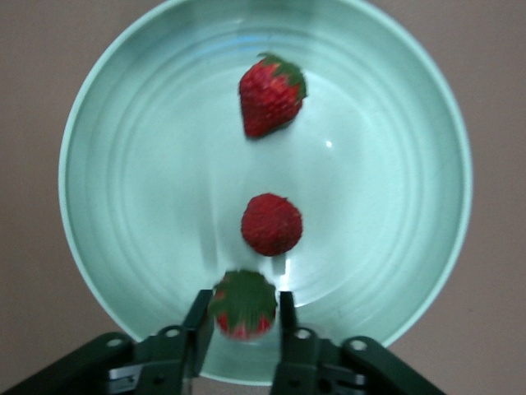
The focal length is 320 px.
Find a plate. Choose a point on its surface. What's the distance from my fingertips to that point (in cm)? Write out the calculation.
Where the fingertips would meet: pixel (245, 321), depth ~ 16.4 cm
Plate: pixel (98, 148), depth ~ 16.1 cm
Forward = object depth - fingertip depth = 16.1 - 16.4 = -0.3 cm
Right of the fingertips ~ -7.5 cm
Down from the fingertips ~ -8.9 cm
Straight-line distance = sqrt(forward**2 + right**2 + down**2) = sqrt((-0.3)**2 + (-7.5)**2 + (-8.9)**2) = 11.6 cm
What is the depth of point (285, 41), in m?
0.156
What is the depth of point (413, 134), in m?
0.162
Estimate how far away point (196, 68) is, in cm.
15.9
